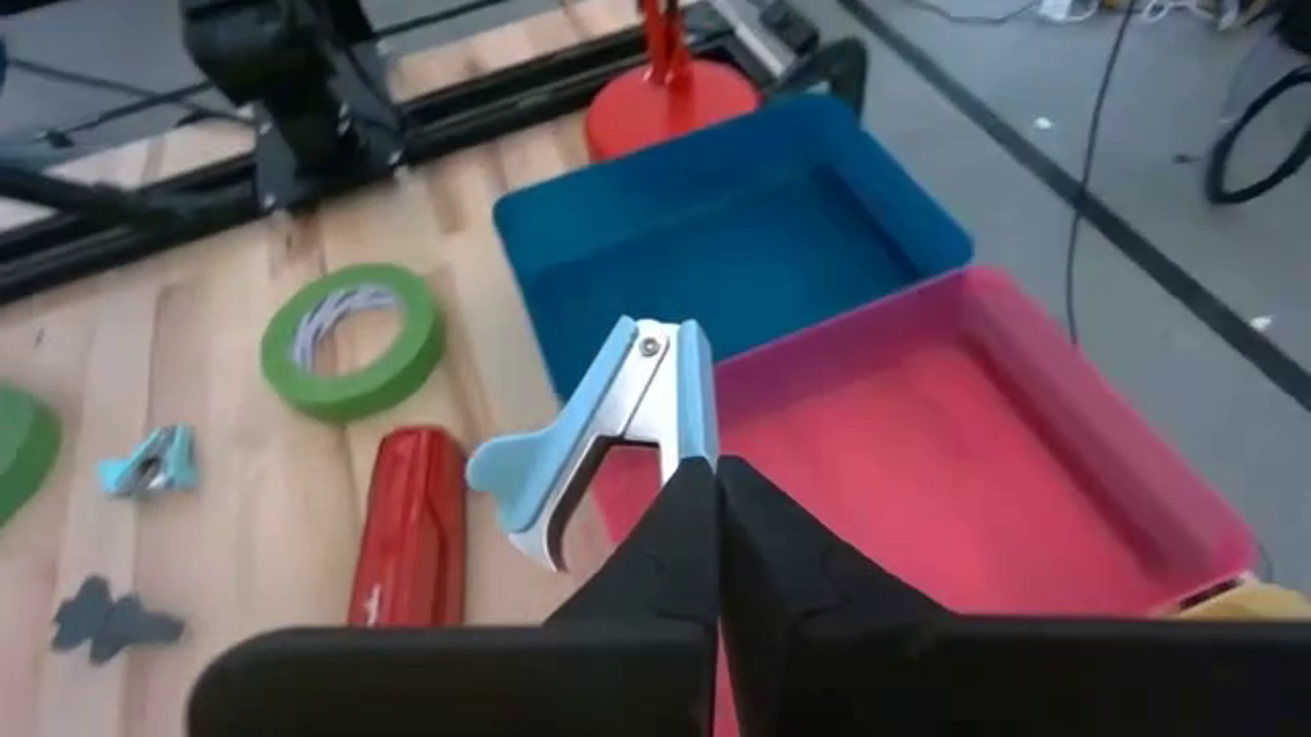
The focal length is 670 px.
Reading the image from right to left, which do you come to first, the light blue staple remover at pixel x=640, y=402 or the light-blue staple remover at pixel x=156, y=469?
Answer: The light blue staple remover
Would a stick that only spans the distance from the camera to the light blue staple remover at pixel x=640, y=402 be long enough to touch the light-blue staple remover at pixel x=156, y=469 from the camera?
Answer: No
